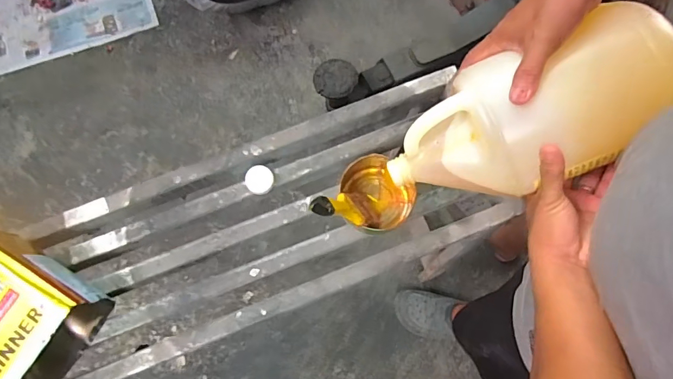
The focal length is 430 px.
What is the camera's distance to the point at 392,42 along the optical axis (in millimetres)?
1442

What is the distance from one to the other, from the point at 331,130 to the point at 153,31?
1130 millimetres

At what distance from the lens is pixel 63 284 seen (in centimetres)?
51.5

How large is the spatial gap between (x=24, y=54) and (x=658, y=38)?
176.7 cm

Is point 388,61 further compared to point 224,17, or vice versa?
point 224,17

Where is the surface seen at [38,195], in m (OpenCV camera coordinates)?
(-0.923, 0.018, 1.326)

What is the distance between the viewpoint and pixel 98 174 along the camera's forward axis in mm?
1303

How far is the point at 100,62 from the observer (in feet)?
4.745

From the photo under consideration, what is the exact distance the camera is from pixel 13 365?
0.476 m

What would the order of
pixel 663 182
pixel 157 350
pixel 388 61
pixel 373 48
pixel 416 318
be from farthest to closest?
pixel 373 48 → pixel 388 61 → pixel 416 318 → pixel 157 350 → pixel 663 182

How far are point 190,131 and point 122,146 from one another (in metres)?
0.218

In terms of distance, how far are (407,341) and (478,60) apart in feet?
3.034

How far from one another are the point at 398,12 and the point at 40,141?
1.239 metres

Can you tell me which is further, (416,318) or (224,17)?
(224,17)

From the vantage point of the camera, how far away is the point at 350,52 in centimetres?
143.5

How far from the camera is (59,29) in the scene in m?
1.485

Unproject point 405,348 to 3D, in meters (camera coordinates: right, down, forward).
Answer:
(0.192, 0.444, 1.200)

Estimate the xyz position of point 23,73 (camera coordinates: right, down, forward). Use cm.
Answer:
(-103.3, -38.3, 141.5)

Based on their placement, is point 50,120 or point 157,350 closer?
point 157,350

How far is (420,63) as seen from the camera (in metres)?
1.279

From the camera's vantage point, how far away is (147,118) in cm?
139.3

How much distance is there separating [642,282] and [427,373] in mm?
971

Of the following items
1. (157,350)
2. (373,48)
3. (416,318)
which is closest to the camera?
(157,350)
